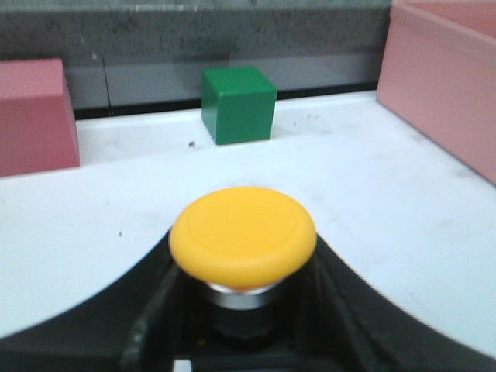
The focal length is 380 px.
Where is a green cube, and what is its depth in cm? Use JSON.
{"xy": [238, 96], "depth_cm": 28.8}
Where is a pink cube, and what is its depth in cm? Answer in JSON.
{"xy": [39, 132], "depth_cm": 24.6}
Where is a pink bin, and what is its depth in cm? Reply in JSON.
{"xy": [438, 73], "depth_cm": 31.9}
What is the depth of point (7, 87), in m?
0.236
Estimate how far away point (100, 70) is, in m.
0.307
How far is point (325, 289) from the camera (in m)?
0.087
